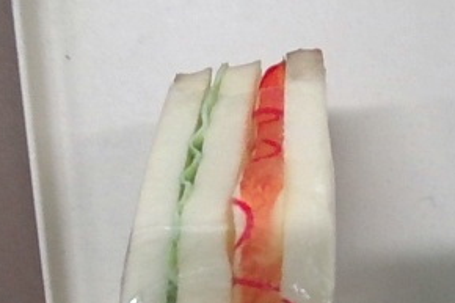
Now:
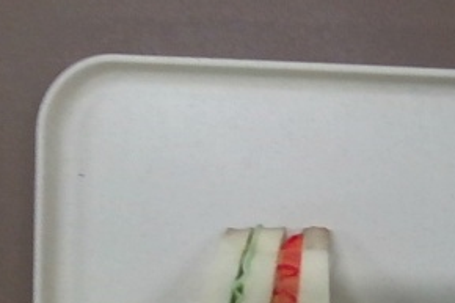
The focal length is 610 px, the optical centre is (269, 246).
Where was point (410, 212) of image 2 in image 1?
[430, 47]
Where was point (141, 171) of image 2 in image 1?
[132, 43]
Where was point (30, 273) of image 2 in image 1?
[28, 174]
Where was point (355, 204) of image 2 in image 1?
[369, 46]
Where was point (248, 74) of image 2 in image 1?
out of view
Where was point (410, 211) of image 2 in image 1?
[430, 45]
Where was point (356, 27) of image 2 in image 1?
out of view
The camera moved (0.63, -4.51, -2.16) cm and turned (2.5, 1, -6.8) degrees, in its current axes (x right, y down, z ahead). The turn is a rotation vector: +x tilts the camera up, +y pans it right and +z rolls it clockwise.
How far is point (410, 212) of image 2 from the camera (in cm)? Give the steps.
Match in image 1: (430, 47)
Lens distortion: small
Without the rotation = (430, 47) rotated by (-2.5, -1, 6.8) degrees = (437, 96)
Disparity in y = 96 − 212 = -116 px
Pixels from centre = 96 − 246 = -150 px
Depth = (focal length × move down − pixels from centre × move ahead) / disparity = (610 × (-4.51) − (-150) × (-2.16)) / (-116) = (-2751.1 − 324) / (-116) = -3075.1 / (-116) = 26.5 cm
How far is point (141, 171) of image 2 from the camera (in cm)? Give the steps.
Match in image 1: (132, 43)
Lens distortion: small
Without the rotation = (132, 43) rotated by (-2.5, -1, 6.8) degrees = (146, 56)
Disparity in y = 56 − 171 = -115 px
Pixels from centre = 56 − 246 = -190 px
Depth = (focal length × move down − pixels from centre × move ahead) / disparity = (610 × (-4.51) − (-190) × (-2.16)) / (-115) = (-2751.1 − 410.4) / (-115) = -3161.5 / (-115) = 27.5 cm
